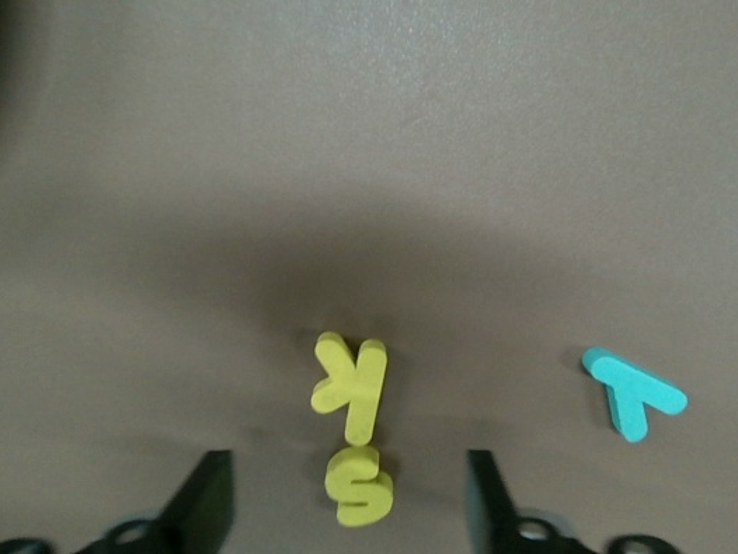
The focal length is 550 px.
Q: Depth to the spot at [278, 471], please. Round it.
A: The camera is separated from the spot at [278, 471] by 7 inches.
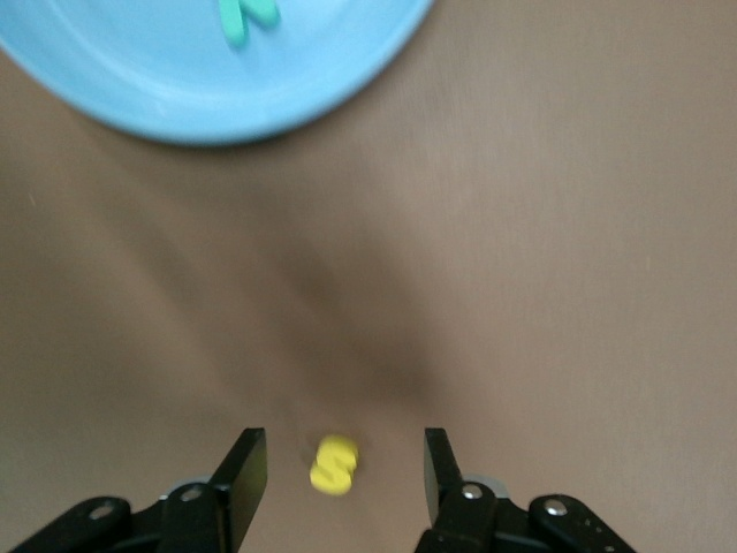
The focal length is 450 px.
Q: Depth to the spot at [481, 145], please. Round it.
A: The camera is separated from the spot at [481, 145] by 7 inches.
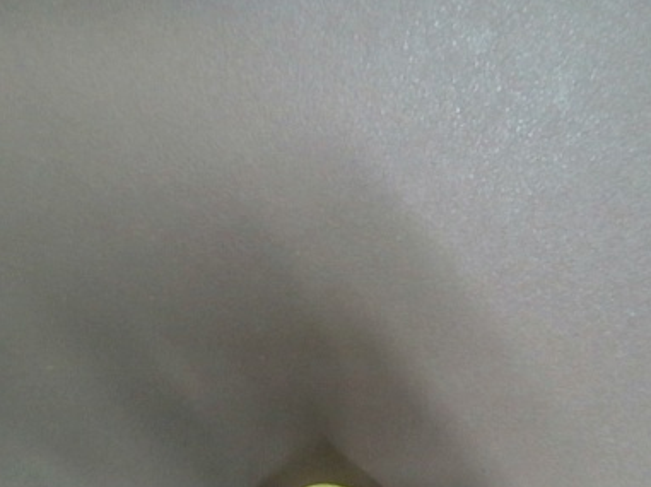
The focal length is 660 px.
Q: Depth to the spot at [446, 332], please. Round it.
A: The camera is separated from the spot at [446, 332] by 6 inches.
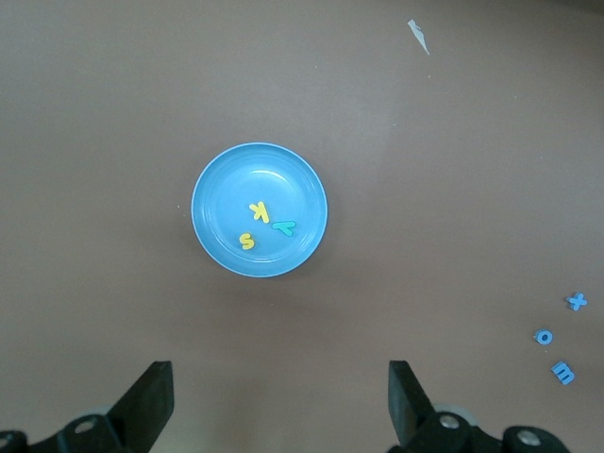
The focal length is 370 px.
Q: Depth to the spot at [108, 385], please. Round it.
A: The camera is separated from the spot at [108, 385] by 24 inches.
